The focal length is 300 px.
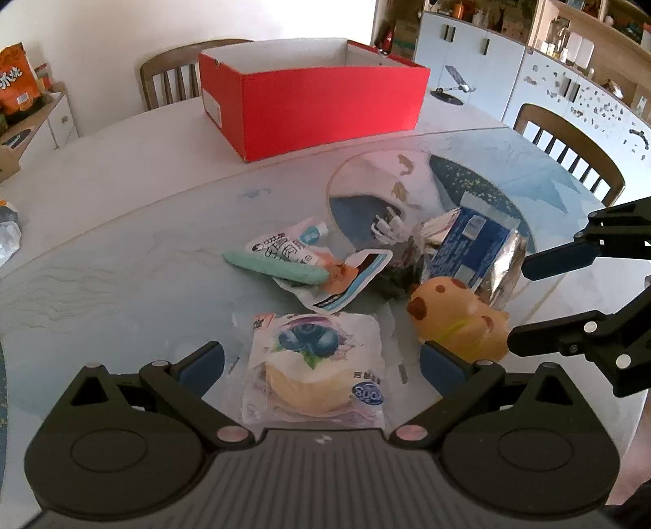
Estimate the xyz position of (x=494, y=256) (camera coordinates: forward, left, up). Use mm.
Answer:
(203, -129, 11)

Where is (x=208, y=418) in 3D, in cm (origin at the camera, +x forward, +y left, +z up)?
(6.4, 2.7, -3.5)

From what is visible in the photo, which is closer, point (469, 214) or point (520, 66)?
point (469, 214)

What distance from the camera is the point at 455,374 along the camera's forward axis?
0.10m

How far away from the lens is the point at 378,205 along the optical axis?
299 millimetres

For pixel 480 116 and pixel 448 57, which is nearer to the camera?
pixel 480 116

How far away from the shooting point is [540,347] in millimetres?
122

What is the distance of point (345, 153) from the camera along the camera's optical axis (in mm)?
361

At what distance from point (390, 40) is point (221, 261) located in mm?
3058

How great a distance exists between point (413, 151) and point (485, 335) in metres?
0.30

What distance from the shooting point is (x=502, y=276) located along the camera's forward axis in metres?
0.22

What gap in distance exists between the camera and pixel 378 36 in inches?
92.34

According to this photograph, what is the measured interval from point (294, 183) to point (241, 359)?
0.19 metres

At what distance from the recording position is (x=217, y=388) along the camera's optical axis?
6.88 inches

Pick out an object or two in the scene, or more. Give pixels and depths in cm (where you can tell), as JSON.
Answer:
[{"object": "mint green tube", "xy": [276, 268], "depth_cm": 21.6}, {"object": "white pouch", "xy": [344, 279], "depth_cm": 20.6}, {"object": "yellow capybara toy", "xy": [458, 324], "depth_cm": 16.6}, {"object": "open red box", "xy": [317, 101], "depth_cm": 31.0}, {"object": "blueberry bread packet", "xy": [315, 368], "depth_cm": 15.0}, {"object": "white cable", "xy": [386, 226]}]

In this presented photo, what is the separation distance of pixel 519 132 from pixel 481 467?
1.13m

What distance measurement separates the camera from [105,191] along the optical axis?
291 millimetres

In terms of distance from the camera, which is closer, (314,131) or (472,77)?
(314,131)
